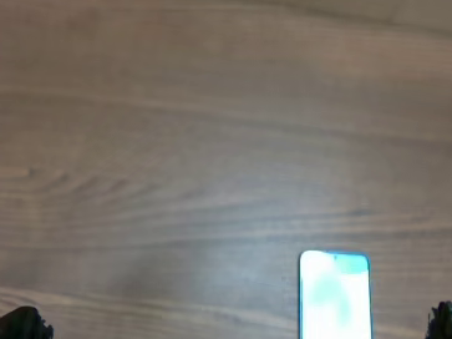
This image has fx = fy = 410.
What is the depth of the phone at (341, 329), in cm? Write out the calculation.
Real size ≈ 7.6 cm
Endpoints: (301, 331), (373, 329)
Size in the image = √((373 - 301)² + (331 - 329)²) = 72 px
Distance = focal length · real size / size in the image = 410 · 7.6 / 72 = 43.3 cm
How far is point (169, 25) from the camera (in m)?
0.494
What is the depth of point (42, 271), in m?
0.401
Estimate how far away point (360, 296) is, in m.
0.423
